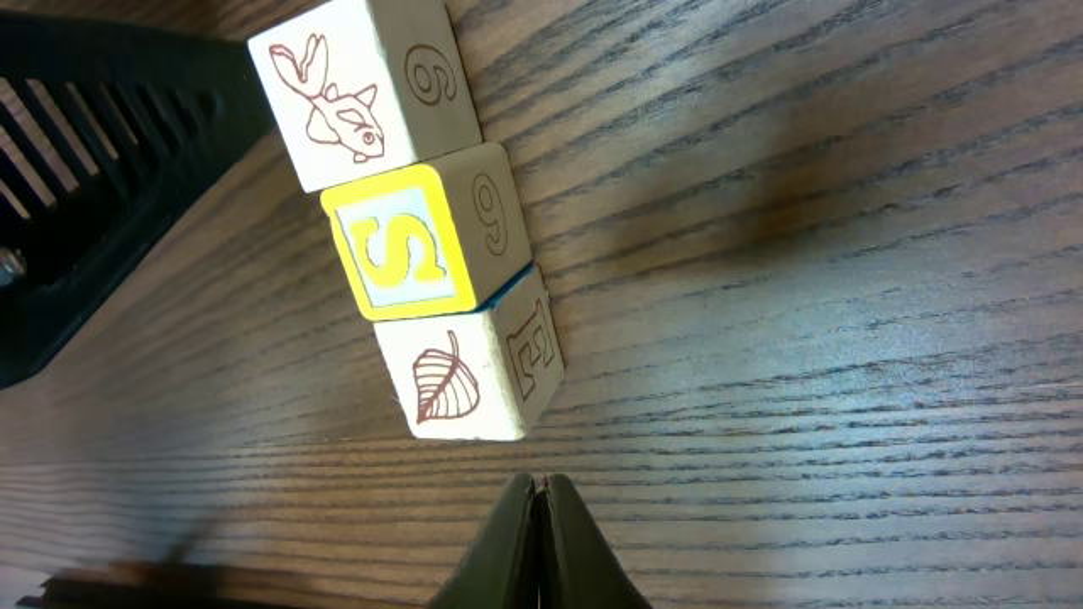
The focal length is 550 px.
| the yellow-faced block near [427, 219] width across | 4 cm |
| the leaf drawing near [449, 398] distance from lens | 12 cm |
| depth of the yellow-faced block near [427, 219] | 11 cm |
